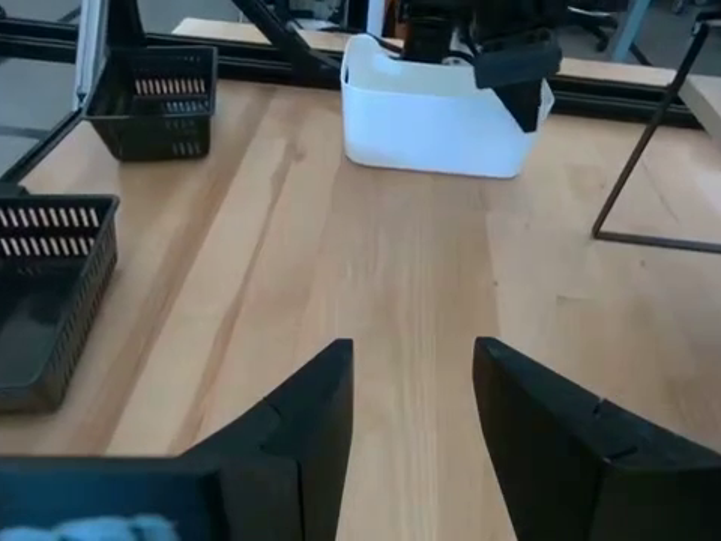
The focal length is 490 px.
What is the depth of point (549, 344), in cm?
33.8
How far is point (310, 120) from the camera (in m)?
0.521
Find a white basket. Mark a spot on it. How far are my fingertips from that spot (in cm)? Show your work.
Where the fingertips would meet: at (411, 354), depth ~ 10.9 cm
White basket: at (431, 125), depth ~ 43.5 cm
Forward = object depth - fingertip depth = 43.5 - 10.9 = 32.6 cm
Right of the fingertips ~ 5.0 cm
Down from the fingertips ~ -15.0 cm
Distance = sqrt(forward**2 + right**2 + down**2) = sqrt(32.6**2 + 5.0**2 + (-15.0)**2) = 36.2 cm
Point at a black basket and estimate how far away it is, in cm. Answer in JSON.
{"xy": [150, 102], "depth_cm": 52.3}
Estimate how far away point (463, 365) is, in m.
0.322
